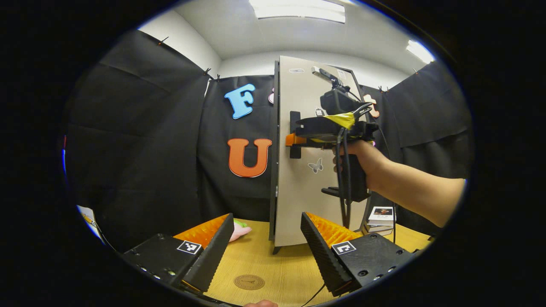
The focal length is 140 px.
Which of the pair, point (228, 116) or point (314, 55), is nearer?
point (228, 116)

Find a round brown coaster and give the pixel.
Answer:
(249,282)

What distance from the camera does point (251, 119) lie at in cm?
90.2

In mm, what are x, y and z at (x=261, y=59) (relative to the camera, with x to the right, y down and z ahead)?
(-129, -1362, 1341)

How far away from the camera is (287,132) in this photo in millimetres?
401

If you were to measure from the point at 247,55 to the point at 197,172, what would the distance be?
177.9cm

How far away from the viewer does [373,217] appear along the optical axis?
1.532 ft

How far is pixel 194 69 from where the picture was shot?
71.6cm

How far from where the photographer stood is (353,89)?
1.444 ft

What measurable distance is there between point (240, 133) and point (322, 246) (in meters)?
0.875

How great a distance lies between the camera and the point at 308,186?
39.2cm

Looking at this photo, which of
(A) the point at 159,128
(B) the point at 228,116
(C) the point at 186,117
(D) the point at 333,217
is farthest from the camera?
(B) the point at 228,116

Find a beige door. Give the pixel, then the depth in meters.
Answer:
[307,170], 0.397 meters

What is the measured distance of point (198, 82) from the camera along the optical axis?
787mm

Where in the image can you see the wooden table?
[281,266]

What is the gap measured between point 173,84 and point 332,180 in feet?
3.408

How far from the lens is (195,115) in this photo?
0.800 m

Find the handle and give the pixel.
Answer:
[294,128]

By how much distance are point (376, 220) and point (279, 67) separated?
877mm

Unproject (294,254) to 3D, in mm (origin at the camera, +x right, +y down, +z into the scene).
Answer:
(91, 464, 408)

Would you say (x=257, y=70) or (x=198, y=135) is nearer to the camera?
(x=198, y=135)
